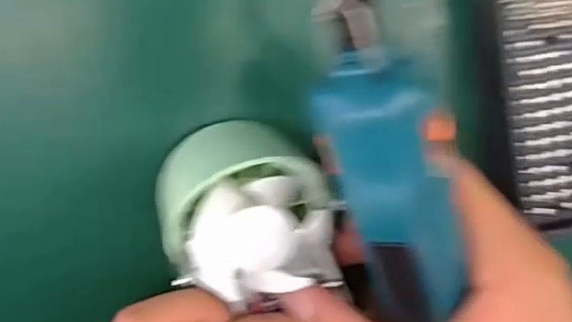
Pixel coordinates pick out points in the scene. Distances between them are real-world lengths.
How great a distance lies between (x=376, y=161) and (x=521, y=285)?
74 mm

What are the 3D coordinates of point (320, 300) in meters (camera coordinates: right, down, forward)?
(0.011, 0.053, 0.248)

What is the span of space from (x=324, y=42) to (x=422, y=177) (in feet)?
0.176

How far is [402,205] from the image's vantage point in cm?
20.7

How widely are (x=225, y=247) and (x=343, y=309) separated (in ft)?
0.174

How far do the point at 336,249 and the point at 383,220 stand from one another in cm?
5.0

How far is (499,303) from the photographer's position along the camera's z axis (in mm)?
233

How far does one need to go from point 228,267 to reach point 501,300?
9.2cm

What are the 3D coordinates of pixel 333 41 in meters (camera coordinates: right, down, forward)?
(0.012, -0.035, 0.182)

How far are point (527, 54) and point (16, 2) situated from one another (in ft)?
1.029

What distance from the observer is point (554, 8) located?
27.2 cm

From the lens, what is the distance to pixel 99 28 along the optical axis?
45.9 cm

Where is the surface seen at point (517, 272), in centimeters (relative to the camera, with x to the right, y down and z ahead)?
(7.5, 3.7, 23.5)

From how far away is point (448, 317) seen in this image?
232 mm

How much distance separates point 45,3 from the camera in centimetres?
41.7

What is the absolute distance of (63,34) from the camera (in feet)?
1.442

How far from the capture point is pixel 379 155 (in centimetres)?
20.0

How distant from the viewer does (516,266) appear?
235mm
